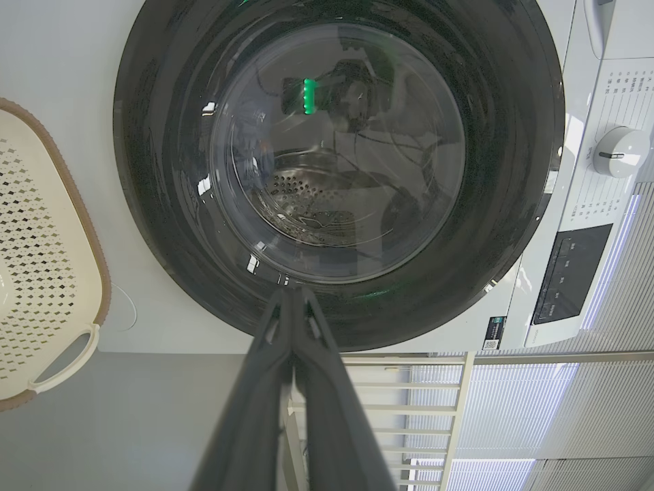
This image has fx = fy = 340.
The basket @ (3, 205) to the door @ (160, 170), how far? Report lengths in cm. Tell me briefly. My estimate is 21.8 centimetres.
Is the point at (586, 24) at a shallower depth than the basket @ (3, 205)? Yes.
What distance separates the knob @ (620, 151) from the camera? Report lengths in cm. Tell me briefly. Depth: 33.7 centimetres.
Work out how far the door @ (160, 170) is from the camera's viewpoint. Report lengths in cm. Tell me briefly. It's roughly 33.7 centimetres from the lens.
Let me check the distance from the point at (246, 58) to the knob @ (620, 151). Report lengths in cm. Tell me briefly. I get 38.0 centimetres.
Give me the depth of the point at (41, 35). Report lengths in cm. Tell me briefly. Depth: 30.1 centimetres.
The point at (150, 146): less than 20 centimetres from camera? No.
